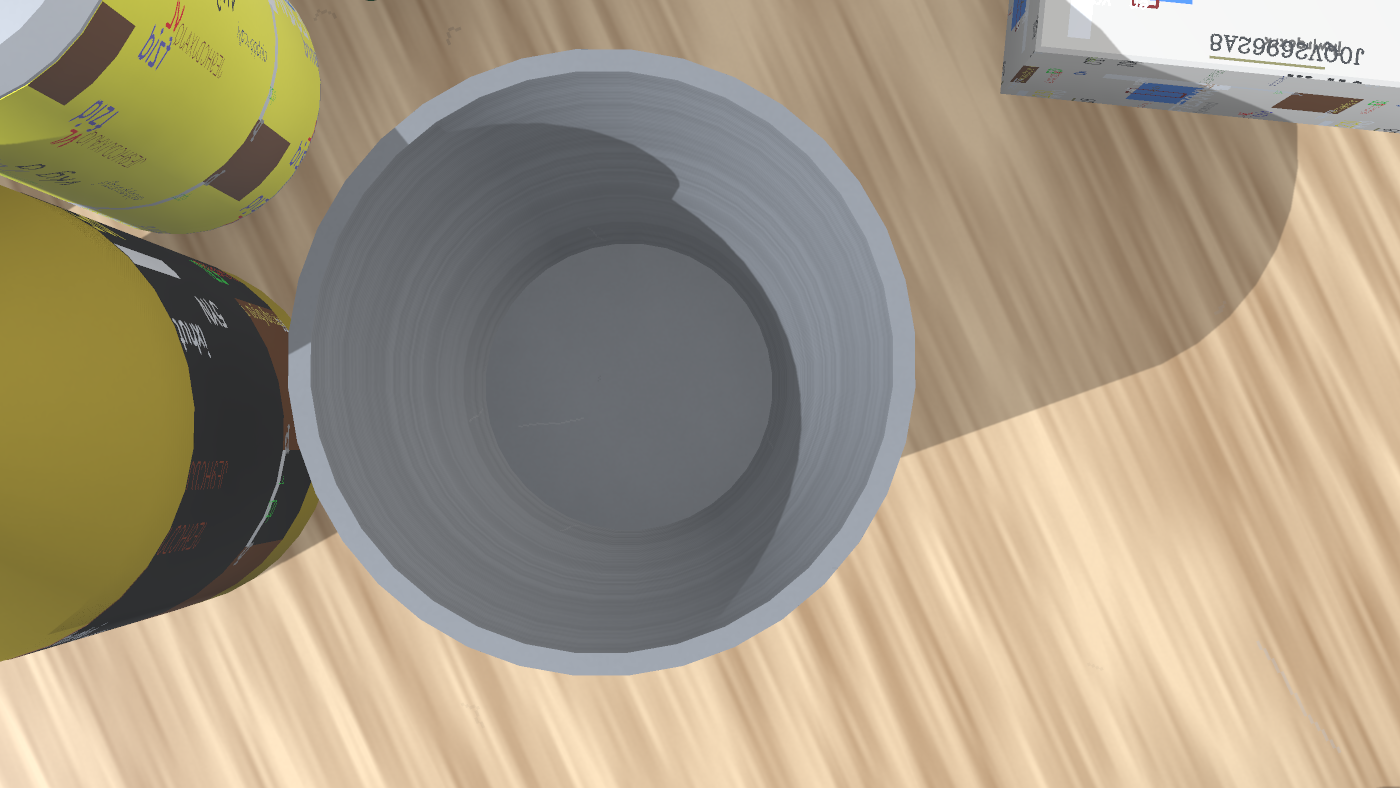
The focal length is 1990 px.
Input: I'm wondering how far the point at (26, 104) is from the cup seen at (601, 362).
Output: 13.8 cm
Input: Of the two, the point at (26, 104) and the cup seen at (601, 362), which is closest to the camera?
Output: the point at (26, 104)
Input: What's the distance to the point at (770, 498) from the camera position?
Output: 32.5 cm
Input: Distance of the point at (738, 248) from the lens?
Output: 33.9 cm
Input: What depth would a depth sensor at the camera report for the point at (94, 543)?
Output: 24.7 cm
Input: Need depth of the point at (705, 415) from the camera.
Output: 36.6 cm
Input: The point at (74, 348) — depth?
Output: 24.2 cm
